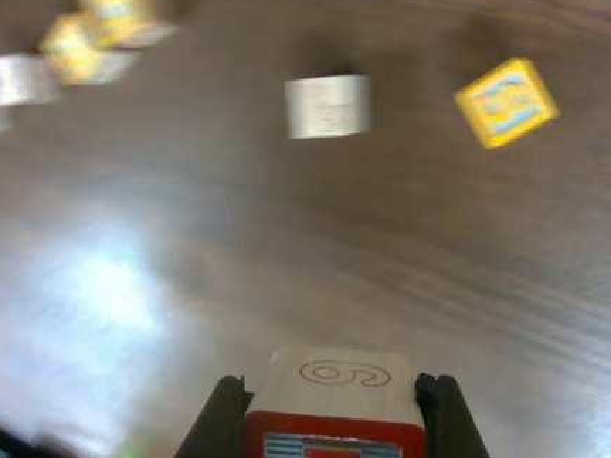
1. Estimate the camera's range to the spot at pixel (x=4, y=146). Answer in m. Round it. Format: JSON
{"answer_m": 0.38}
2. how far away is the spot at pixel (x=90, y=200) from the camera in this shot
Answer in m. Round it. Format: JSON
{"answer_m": 0.36}
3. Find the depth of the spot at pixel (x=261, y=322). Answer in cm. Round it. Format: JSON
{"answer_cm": 33}
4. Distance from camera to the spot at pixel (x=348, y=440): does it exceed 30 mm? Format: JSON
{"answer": true}
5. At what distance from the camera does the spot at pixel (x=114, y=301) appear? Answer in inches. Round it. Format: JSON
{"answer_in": 15}
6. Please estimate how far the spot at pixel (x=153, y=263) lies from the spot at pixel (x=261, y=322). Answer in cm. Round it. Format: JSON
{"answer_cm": 10}
